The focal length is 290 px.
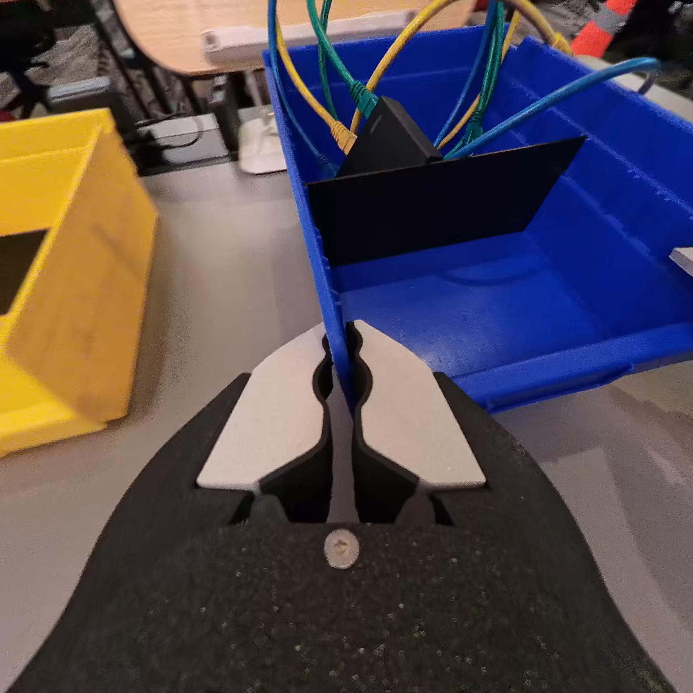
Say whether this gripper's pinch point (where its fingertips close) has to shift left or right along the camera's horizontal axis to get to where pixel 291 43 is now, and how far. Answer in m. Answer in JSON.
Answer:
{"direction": "left", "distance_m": 0.050}

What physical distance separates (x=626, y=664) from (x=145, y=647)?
0.066 metres

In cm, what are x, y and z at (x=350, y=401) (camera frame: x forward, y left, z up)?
(12.1, -0.2, -2.3)

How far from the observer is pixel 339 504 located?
7.24 inches

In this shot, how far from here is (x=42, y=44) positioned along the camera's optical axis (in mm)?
1818

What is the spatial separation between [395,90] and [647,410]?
32.8cm

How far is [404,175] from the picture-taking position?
18.7 centimetres

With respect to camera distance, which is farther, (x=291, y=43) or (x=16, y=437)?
(x=291, y=43)

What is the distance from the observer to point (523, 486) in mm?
62

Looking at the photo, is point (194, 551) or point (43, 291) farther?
point (43, 291)

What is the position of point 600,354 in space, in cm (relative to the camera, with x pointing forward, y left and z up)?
(14.0, -12.3, -0.4)

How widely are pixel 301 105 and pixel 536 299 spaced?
25.5 centimetres

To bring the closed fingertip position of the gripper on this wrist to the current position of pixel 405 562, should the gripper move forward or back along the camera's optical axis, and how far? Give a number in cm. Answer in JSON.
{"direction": "back", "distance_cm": 9.6}

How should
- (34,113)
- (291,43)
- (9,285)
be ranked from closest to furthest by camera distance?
(9,285), (291,43), (34,113)

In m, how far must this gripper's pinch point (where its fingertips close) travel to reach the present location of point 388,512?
0.112

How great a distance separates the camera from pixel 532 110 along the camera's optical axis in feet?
0.552

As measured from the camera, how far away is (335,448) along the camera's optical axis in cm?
20.1

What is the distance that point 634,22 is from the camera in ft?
6.664

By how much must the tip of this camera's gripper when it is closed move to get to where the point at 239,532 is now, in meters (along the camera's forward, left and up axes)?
(-0.092, 0.017, -0.043)

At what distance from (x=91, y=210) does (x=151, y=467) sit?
25.1cm

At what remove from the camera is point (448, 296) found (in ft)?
0.750

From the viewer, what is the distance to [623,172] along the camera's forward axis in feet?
0.594

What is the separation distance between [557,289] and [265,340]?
0.240m

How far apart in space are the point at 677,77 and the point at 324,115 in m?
3.320

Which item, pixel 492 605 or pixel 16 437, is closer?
pixel 492 605

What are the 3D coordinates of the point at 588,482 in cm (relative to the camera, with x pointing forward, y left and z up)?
(18.3, -15.2, -8.5)

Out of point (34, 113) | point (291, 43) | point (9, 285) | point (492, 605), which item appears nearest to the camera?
point (492, 605)
